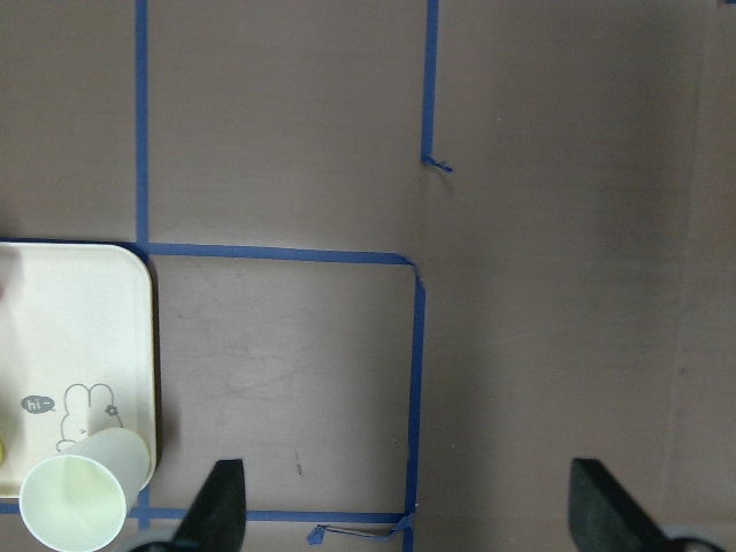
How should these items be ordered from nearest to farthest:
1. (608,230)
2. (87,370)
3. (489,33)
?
(489,33) → (608,230) → (87,370)

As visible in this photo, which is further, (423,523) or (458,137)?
(423,523)

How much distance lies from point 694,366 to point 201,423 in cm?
40.7

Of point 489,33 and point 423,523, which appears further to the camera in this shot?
point 423,523

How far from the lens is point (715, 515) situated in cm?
45.4

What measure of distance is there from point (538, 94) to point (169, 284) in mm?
320

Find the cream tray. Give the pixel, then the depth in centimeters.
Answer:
[105, 299], 43.1 centimeters

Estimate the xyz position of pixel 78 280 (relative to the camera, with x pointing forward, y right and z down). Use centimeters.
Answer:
(42.7, -23.4, 0.1)

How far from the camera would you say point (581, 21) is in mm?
382

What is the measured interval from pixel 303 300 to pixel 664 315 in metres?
0.287

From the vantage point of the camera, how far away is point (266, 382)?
1.450ft

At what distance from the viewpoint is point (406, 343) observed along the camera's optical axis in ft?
1.418

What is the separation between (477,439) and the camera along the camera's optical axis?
44.7cm

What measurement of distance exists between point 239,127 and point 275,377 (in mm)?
201

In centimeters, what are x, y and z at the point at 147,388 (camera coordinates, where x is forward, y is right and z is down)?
(43.7, -18.3, 9.0)

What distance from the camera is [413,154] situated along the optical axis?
0.403 meters

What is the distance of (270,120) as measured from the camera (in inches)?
15.80

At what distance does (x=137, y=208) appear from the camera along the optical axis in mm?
417
